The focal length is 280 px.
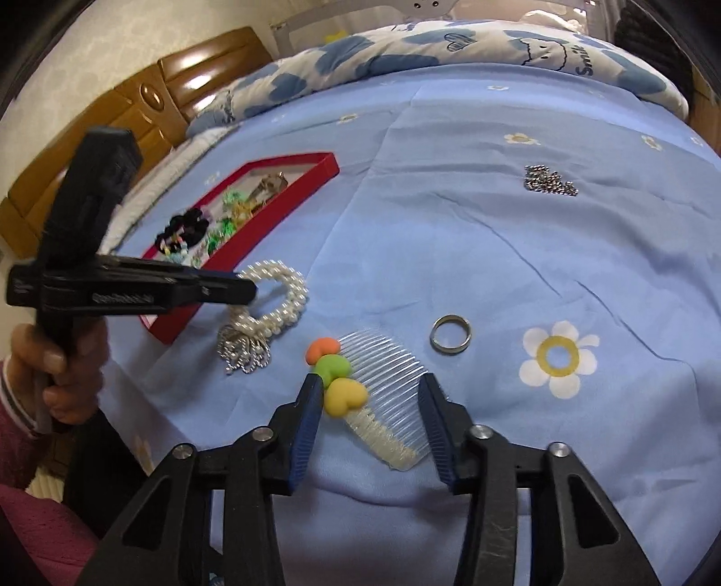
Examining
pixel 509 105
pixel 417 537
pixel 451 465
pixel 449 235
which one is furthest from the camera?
pixel 509 105

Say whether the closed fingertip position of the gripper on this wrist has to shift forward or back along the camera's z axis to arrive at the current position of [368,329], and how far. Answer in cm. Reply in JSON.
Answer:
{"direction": "forward", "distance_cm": 3.8}

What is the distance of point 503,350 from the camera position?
13.4 cm

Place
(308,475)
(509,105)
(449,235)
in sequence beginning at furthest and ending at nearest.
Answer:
(509,105), (449,235), (308,475)

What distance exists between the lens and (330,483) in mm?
113

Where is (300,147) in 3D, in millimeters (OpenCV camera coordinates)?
(-114, -280, 413)

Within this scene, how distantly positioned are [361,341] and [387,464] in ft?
0.234

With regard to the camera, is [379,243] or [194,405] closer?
[194,405]

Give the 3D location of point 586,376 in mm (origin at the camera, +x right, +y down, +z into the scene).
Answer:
(112, 34, 105)

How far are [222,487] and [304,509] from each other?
66 millimetres

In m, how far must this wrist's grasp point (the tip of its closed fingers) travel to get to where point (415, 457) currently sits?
0.041

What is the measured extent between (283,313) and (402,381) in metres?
0.092

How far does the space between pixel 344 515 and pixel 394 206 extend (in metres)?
0.233

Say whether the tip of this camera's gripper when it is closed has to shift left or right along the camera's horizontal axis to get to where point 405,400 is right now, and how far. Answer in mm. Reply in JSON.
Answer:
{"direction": "right", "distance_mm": 18}

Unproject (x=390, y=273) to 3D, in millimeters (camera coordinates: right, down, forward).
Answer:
(17, -25, 189)

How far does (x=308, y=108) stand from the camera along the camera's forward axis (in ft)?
1.957

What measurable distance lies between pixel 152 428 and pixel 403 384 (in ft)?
0.641

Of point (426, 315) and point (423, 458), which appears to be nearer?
point (423, 458)

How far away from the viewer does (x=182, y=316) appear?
0.701 ft

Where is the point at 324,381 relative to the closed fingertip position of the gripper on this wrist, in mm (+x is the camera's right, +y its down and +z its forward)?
(-22, -1, 4)

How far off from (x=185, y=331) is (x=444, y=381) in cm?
22.1

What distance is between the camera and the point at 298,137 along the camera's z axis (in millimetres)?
456

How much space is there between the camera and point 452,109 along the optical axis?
35.2 cm

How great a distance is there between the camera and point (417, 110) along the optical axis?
37.6 centimetres

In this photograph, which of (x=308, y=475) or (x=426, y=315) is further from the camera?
(x=426, y=315)

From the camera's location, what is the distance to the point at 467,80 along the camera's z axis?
463 millimetres

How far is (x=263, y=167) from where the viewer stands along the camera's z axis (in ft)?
1.276
